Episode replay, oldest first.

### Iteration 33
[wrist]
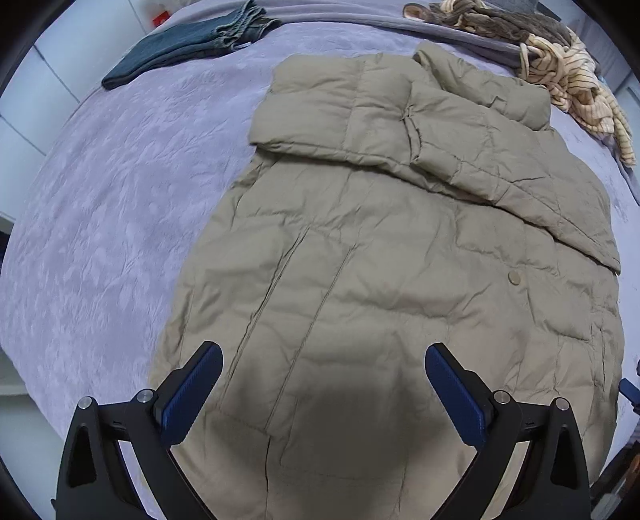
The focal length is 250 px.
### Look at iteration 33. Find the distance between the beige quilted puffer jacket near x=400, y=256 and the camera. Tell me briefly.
Roughly 6.8in from the viewpoint.

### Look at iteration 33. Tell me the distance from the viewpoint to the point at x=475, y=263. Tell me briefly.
It's about 6.8in away.


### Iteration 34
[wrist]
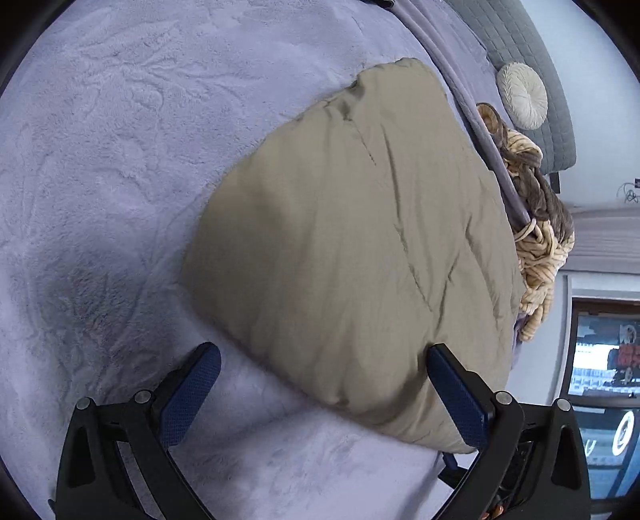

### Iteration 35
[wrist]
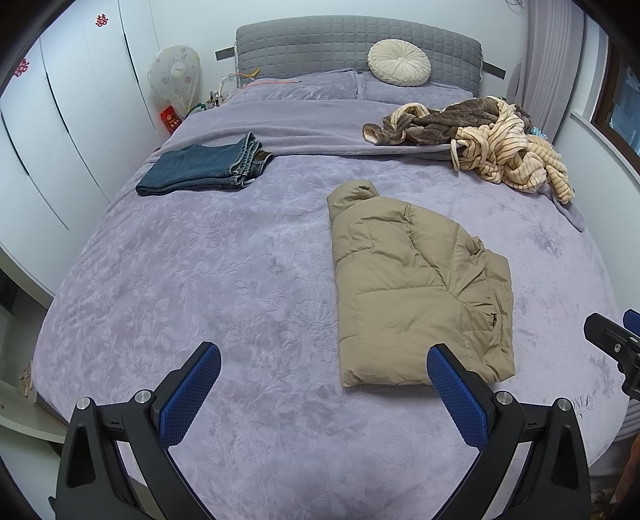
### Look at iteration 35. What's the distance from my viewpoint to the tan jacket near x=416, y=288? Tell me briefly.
Maybe 12.6in.

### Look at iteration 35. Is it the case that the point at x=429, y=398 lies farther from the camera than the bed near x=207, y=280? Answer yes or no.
No

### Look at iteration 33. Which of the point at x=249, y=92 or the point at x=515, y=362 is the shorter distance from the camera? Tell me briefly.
The point at x=515, y=362 is closer to the camera.

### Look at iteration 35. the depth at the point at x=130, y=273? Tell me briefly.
Around 18.4in.

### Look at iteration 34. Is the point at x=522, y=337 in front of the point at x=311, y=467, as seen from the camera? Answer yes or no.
No

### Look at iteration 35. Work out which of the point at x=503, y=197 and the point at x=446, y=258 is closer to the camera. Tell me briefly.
The point at x=446, y=258 is nearer the lens.

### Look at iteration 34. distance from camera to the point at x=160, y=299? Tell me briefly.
Close to 3.0in.

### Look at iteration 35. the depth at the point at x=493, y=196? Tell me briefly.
The point at x=493, y=196 sits about 23.0in away.

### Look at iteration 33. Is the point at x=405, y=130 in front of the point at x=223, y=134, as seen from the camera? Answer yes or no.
Yes

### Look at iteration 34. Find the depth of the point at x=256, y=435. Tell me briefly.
I'd say 4.1in.

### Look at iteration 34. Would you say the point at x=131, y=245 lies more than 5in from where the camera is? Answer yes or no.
No

